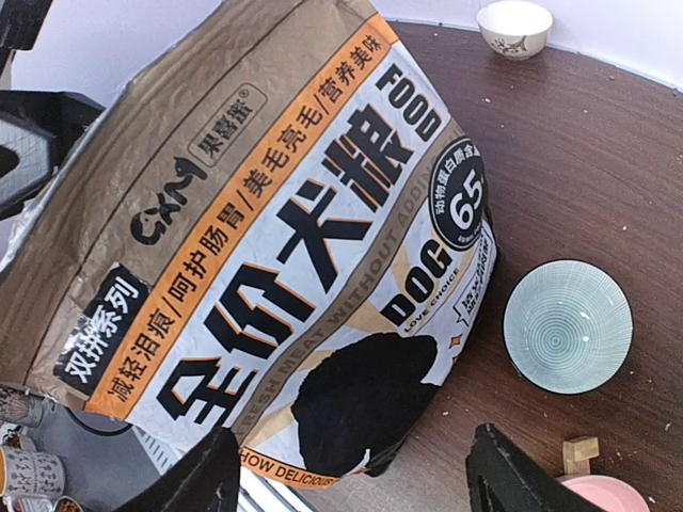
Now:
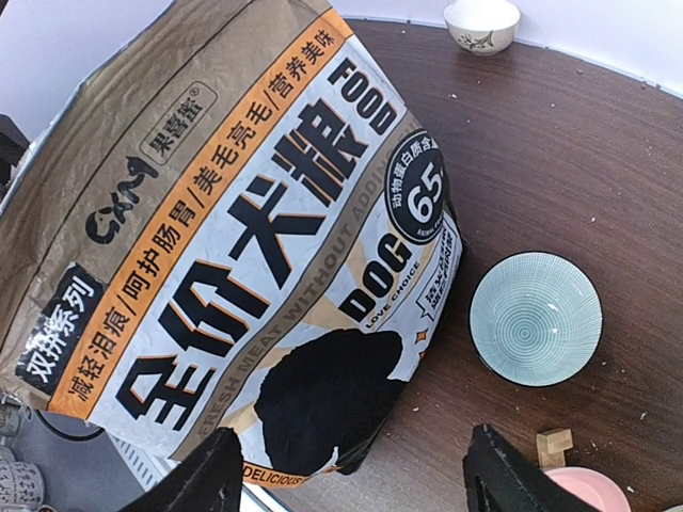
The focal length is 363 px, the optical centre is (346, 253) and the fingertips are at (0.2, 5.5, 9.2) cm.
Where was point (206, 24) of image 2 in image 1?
[254, 26]
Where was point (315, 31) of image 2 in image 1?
[362, 36]
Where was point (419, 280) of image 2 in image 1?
[458, 285]
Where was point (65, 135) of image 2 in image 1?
[111, 133]
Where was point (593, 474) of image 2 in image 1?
[617, 482]
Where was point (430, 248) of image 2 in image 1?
[469, 254]
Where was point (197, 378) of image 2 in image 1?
[239, 379]
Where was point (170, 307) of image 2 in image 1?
[216, 310]
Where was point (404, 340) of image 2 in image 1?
[439, 345]
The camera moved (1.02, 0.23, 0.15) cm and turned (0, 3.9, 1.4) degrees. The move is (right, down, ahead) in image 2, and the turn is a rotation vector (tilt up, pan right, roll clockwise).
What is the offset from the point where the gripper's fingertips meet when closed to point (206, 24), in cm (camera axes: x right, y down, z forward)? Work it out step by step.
Same point in image 1: (254, 26)
Lens distortion: too large to triangulate
Depth by eye ~ 12.7 cm
Right of the camera ~ -6.1 cm
Down from the camera ~ -9.9 cm
From the fingertips = (right, down, depth) - fingertips = (-6.1, -9.9, 12.7) - (0.2, 5.5, 9.2) = (-6.3, -15.4, 3.5) cm
Between the fingers? no
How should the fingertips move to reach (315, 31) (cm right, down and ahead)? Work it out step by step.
Same point in image 1: (362, 36)
Lens distortion: too large to triangulate
Depth by eye ~ 15.4 cm
Right of the camera ~ -1.5 cm
Down from the camera ~ -10.9 cm
From the fingertips = (right, down, depth) - fingertips = (-1.5, -10.9, 15.4) - (0.2, 5.5, 9.2) = (-1.7, -16.4, 6.2) cm
Between the fingers? no
